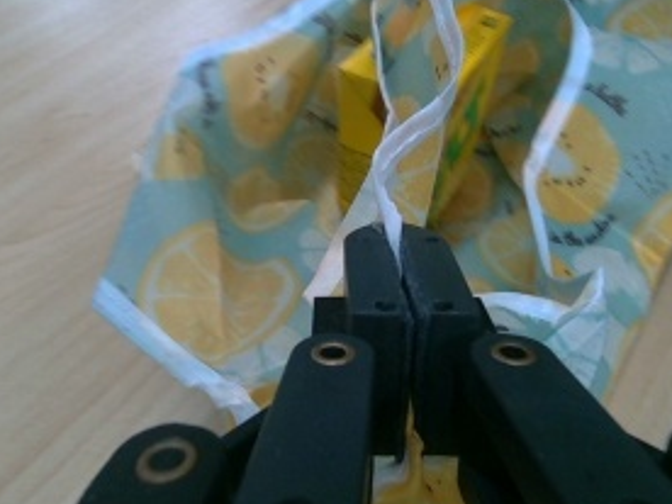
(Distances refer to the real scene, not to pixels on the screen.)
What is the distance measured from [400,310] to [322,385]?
2.0cm

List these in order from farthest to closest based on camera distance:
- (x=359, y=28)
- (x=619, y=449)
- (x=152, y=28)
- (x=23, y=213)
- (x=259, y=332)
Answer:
1. (x=152, y=28)
2. (x=23, y=213)
3. (x=259, y=332)
4. (x=359, y=28)
5. (x=619, y=449)

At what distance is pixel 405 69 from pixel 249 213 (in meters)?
0.098

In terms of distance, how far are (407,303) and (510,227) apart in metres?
0.181

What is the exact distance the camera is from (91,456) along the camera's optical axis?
0.217 m

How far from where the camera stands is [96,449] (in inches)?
8.59

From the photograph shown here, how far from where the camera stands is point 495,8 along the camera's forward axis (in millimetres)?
210

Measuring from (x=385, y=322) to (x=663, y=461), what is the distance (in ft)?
0.124

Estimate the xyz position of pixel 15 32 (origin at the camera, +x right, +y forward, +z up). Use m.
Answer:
(-0.231, 0.375, 0.158)

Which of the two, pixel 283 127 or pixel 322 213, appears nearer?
pixel 283 127

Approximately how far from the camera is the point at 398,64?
179 mm

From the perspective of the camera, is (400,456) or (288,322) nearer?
(400,456)

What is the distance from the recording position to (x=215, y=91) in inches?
7.72

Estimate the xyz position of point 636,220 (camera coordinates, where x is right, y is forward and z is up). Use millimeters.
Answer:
(126, 220, 13)

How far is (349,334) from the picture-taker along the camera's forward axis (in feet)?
0.267

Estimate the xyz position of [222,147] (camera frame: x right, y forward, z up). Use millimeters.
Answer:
(-45, 208, 41)

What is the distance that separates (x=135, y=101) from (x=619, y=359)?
309 mm

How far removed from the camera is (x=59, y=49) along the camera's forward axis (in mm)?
363

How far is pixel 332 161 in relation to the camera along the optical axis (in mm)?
247

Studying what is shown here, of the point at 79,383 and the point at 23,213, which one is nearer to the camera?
the point at 79,383

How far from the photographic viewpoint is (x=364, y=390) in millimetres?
65

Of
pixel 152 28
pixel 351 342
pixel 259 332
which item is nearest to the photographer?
pixel 351 342

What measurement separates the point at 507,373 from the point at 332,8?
170 millimetres
